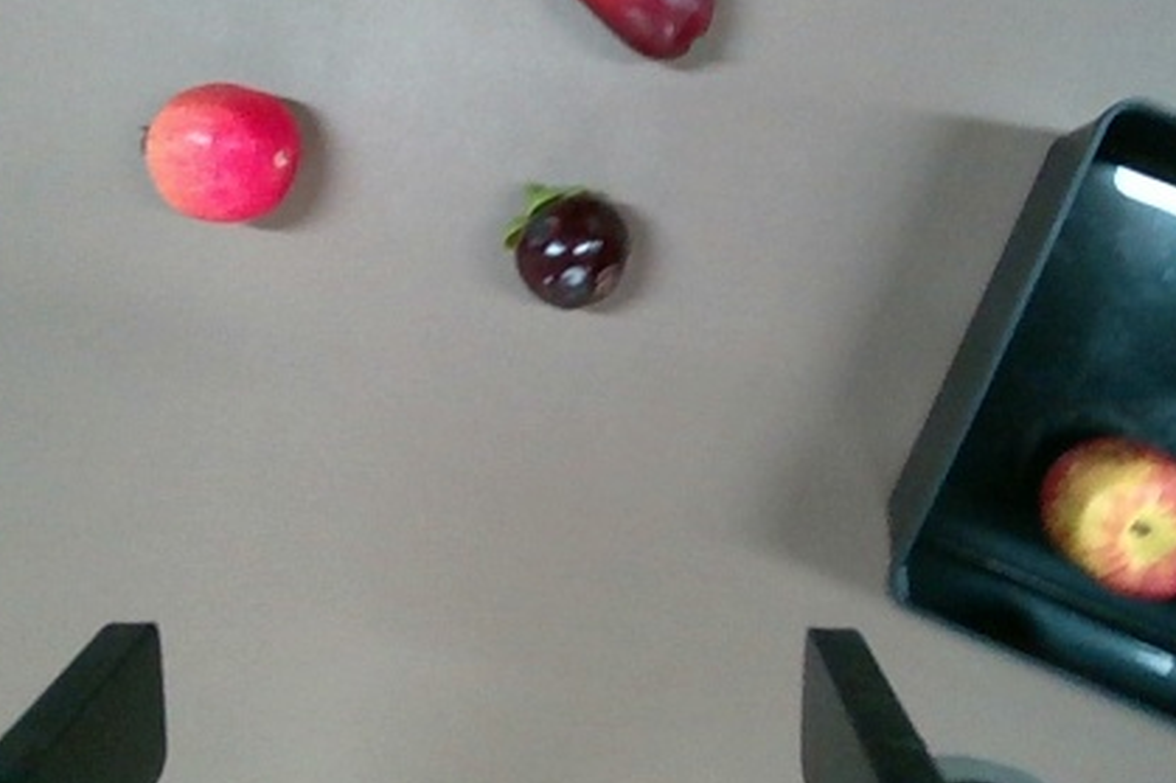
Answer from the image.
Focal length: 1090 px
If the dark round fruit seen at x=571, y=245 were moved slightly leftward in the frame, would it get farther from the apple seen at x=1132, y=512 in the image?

Yes

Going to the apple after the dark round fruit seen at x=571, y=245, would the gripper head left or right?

Right

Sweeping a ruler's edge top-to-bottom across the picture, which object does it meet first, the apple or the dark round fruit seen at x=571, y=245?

The dark round fruit

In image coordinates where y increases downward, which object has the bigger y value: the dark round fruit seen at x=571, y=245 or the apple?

The apple

